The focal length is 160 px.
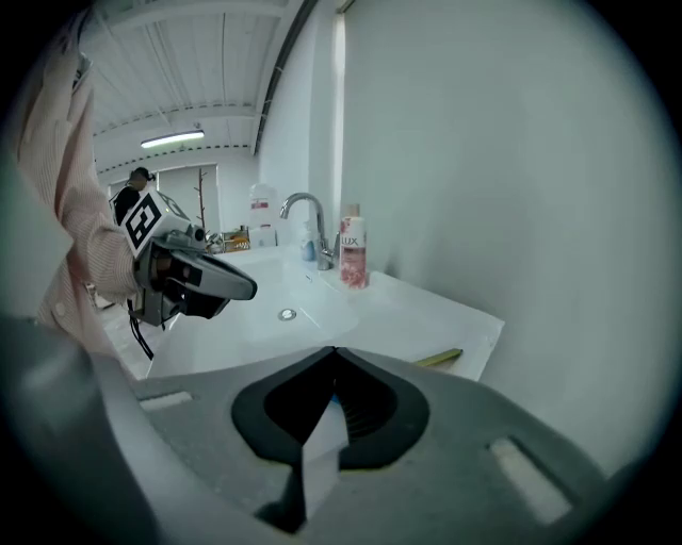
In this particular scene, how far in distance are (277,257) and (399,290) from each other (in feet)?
2.01

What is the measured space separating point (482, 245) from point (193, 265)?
20.11 inches

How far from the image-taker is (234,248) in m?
3.45

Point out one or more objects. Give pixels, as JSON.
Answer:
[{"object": "ceiling strip light", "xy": [171, 137]}]

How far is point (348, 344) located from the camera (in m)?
0.26

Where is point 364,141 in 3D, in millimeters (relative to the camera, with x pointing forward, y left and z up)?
(547, -105, 533)

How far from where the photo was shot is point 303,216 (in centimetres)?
84.0

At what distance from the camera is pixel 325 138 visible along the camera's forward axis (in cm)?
67.9

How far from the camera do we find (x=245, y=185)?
371.8 cm

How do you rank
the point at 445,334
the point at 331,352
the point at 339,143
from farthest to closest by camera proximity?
the point at 339,143
the point at 445,334
the point at 331,352

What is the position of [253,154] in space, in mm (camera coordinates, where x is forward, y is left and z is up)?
(3528, 2357, 3195)

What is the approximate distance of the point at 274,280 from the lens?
0.76m

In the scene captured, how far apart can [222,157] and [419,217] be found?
5236 mm

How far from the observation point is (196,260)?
15.4 cm

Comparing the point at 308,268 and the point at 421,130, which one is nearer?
the point at 421,130

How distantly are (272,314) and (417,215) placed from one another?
1.899 feet

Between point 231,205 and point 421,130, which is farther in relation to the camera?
point 231,205

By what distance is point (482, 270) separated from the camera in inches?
11.85
